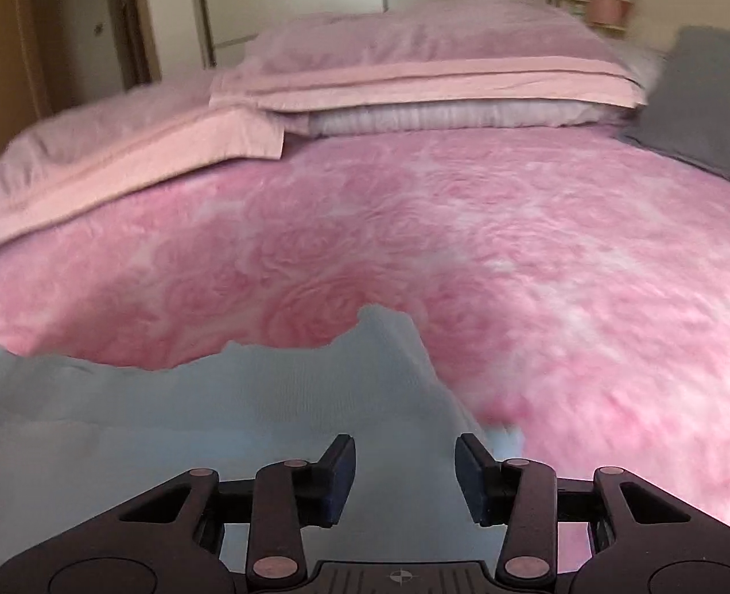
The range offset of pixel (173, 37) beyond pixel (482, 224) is 124.4 centimeters.
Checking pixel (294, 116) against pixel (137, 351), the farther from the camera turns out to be pixel (294, 116).
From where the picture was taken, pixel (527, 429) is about 20.9 centimeters away.
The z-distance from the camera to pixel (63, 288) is 45.5 centimeters.
